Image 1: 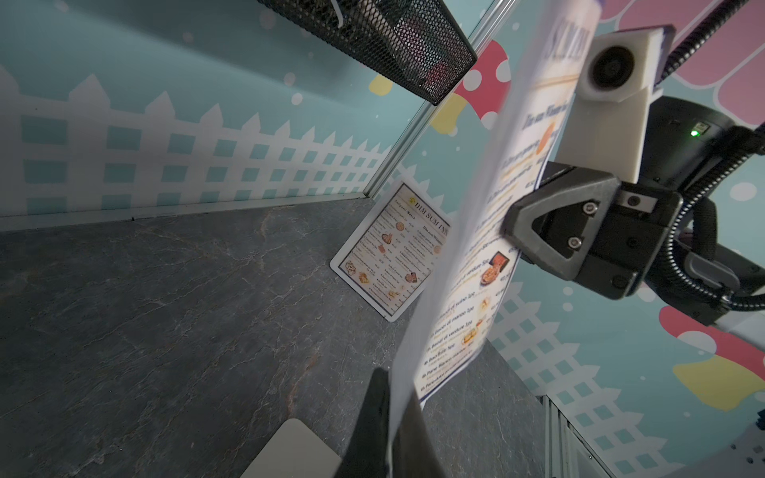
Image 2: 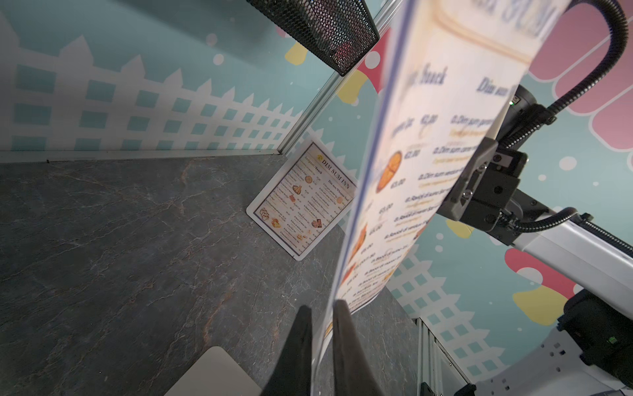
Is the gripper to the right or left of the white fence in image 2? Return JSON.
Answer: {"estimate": "right"}
